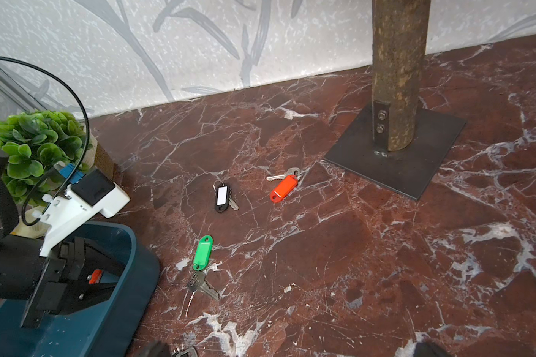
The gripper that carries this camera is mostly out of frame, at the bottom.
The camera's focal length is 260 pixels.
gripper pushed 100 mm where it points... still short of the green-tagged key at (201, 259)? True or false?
True
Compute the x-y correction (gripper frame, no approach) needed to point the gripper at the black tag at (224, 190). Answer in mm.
left by 107, then down by 71
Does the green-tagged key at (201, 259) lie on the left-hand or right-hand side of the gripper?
left
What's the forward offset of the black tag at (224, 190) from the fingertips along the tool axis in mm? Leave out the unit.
305
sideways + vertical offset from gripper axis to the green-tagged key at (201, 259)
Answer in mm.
left by 123, then down by 128
